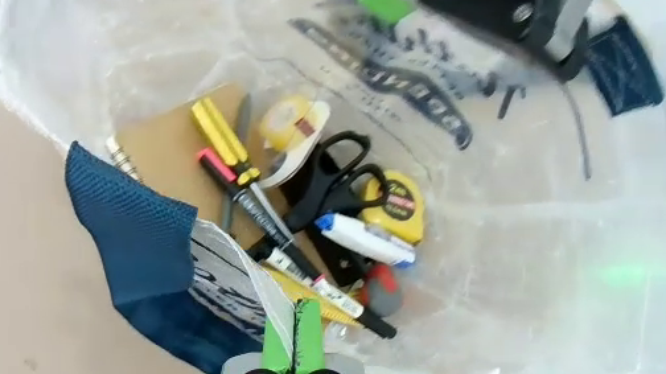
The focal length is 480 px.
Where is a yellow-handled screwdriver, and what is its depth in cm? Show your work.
Position in the image: (208, 116)
Edges: (197, 100), (291, 241)
Span in the image = √((291 - 197)² + (241 - 100)²) = 169 px
Real span ≈ 12.3 cm
Distance = focal length × real span / span in the image = 480 × 12.3 / 169 = 34.9 cm
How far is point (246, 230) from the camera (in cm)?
34.4
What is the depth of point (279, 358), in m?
0.116
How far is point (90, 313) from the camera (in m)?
0.373
